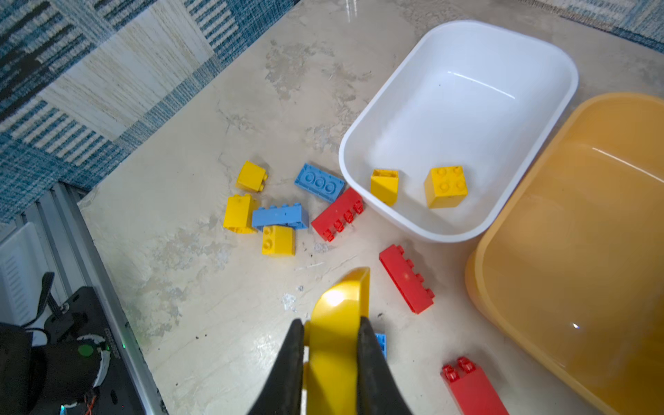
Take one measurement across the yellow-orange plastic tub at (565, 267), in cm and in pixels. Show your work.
True span ≈ 20.0 cm
Edges: (564, 124), (564, 381)
Apparent span = 381 - 124 = 257 px
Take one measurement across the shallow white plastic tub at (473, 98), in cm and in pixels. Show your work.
True span ≈ 16.5 cm
Edges: (388, 79), (527, 168)
Apparent span = √((527 - 388)² + (168 - 79)²) = 165 px
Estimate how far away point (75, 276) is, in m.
0.35
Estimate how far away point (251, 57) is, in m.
0.43
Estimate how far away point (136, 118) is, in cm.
44.8
